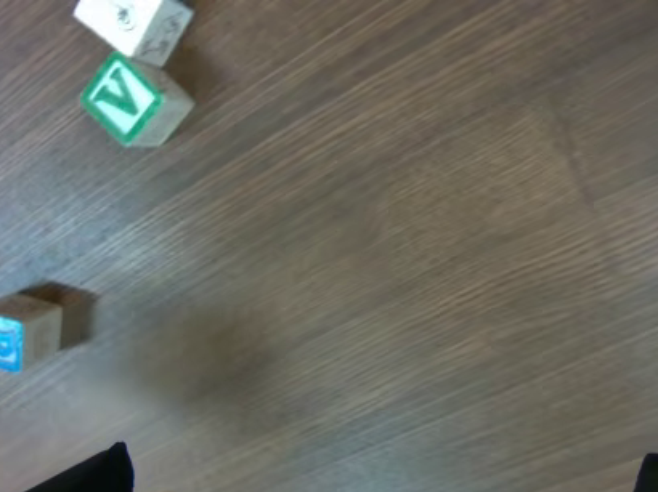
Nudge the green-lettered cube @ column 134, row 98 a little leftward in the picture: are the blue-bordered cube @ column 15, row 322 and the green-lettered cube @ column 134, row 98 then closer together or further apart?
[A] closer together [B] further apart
[A] closer together
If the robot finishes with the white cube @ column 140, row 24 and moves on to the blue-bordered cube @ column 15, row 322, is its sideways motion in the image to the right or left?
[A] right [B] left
[B] left
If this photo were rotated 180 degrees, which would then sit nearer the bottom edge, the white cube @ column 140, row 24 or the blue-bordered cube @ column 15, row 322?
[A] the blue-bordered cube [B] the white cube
[B] the white cube
